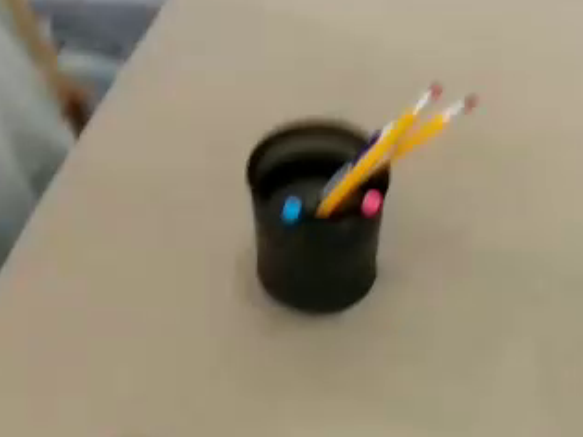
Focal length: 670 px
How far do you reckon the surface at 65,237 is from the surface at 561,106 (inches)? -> 16.7 in
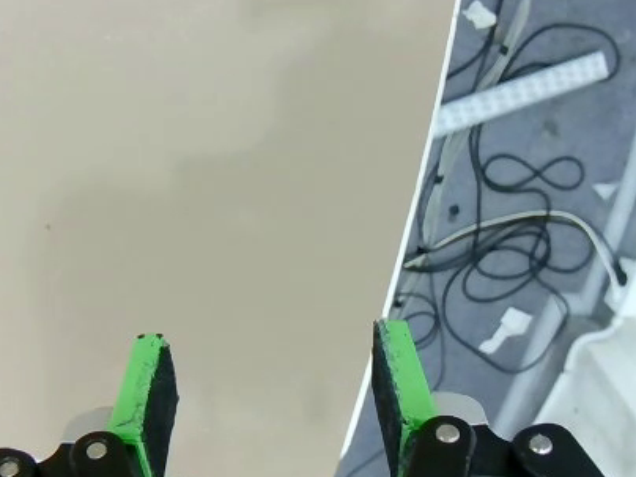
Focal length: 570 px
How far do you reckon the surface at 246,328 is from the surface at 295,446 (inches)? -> 4.2 in
